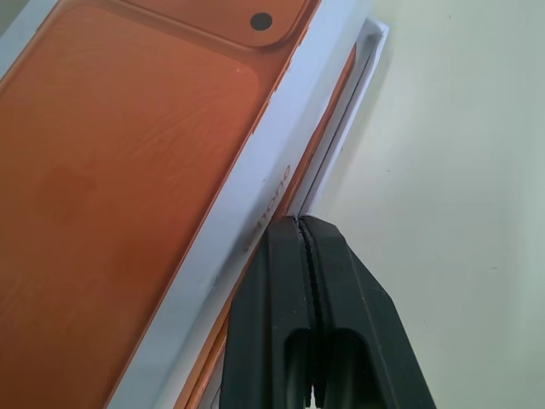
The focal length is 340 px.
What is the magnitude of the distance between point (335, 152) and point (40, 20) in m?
0.100

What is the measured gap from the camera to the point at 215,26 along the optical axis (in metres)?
0.095

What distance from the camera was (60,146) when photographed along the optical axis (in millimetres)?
89

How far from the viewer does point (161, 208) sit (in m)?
0.084

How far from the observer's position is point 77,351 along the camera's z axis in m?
0.076

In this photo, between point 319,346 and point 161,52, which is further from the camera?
point 161,52

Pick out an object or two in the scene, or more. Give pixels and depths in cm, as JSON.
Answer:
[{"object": "white box", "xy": [336, 141], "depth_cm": 11.5}]

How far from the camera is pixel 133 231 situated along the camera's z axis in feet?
0.273

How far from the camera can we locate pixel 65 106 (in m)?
0.092

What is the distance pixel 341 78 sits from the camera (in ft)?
0.357

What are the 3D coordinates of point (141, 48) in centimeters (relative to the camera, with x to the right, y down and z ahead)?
(-3.6, -4.5, 9.5)

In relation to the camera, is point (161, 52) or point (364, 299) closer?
point (364, 299)

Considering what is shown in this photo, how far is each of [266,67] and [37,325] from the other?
0.279 feet

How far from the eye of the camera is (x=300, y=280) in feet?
0.214

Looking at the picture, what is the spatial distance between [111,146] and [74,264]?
32 millimetres

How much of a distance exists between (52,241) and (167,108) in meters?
0.045

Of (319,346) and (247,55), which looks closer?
(319,346)

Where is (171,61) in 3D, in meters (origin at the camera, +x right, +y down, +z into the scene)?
(-0.027, -0.040, 0.094)
